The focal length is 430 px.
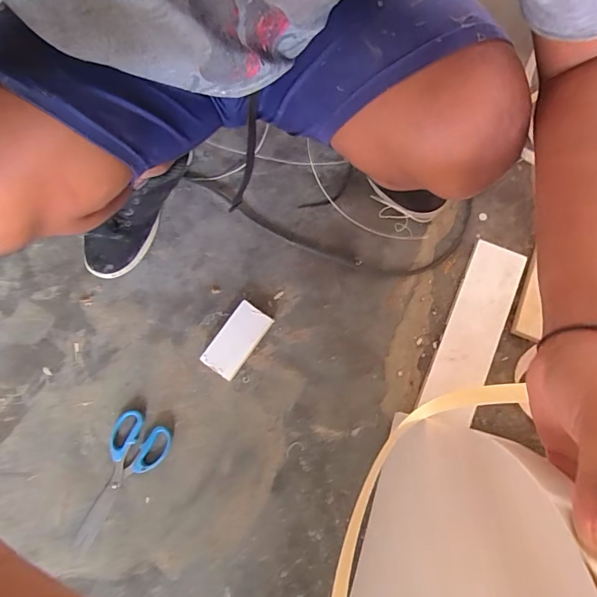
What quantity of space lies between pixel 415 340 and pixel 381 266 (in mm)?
126

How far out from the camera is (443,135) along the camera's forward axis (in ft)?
0.97

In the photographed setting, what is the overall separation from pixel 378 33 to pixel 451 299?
1.406 feet

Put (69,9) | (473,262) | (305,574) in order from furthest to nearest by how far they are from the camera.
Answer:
1. (473,262)
2. (305,574)
3. (69,9)

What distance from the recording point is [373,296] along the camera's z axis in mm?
656

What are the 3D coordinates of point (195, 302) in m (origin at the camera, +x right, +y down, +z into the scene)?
(-0.161, 0.005, 0.667)

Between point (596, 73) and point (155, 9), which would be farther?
point (596, 73)

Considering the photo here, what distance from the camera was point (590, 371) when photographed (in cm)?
21.6

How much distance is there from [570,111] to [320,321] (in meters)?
0.42

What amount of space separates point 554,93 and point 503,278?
37.4cm

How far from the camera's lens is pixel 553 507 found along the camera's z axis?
19.6 centimetres

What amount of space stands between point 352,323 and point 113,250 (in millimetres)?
385

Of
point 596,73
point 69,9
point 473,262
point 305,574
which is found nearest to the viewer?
point 69,9

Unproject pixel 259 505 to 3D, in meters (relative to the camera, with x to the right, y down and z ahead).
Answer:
(-0.054, 0.286, 0.596)

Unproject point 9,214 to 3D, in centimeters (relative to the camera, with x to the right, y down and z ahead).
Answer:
(-20.6, -6.0, 30.2)

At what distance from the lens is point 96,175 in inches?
13.74

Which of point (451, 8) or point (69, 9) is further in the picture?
point (451, 8)

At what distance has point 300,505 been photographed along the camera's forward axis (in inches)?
23.39

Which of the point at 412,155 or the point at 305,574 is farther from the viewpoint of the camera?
the point at 305,574

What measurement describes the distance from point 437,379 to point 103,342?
50.6 cm

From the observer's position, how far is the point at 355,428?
0.61m

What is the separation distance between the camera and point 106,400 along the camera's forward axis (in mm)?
637

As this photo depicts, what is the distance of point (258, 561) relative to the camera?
1.902ft
